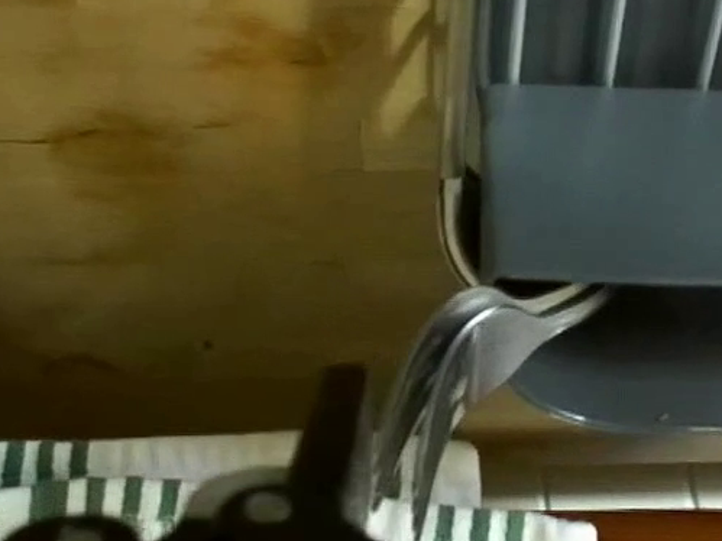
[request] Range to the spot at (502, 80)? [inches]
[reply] 13.2 inches
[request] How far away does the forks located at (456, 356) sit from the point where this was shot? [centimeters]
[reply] 24.1 centimeters
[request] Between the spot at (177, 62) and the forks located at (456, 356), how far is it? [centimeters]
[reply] 20.0 centimeters
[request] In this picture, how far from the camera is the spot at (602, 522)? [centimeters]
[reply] 35.3 centimeters
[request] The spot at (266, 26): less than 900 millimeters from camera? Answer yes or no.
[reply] yes
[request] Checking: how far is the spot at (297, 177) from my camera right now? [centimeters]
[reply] 42.5 centimeters
